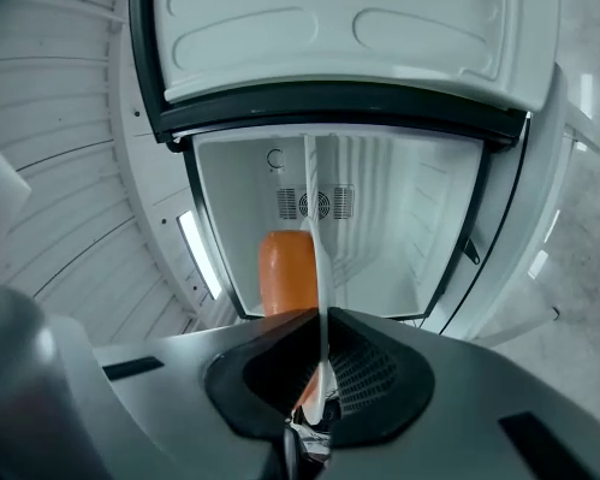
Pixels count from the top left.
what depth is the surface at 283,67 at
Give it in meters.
0.118 m
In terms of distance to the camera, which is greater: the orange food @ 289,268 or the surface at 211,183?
The surface at 211,183
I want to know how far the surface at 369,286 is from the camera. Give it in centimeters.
44.2 cm
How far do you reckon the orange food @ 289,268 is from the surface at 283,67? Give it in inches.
6.6 in
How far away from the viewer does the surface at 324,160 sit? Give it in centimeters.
40.9 cm
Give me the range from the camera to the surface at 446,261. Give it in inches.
11.0 in
